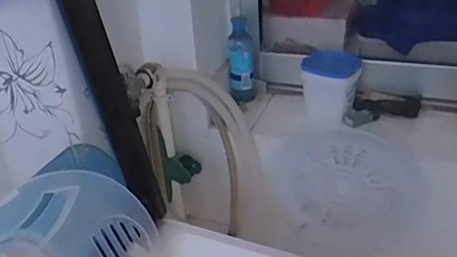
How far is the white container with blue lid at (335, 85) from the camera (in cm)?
81.6
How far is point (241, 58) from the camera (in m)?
0.87
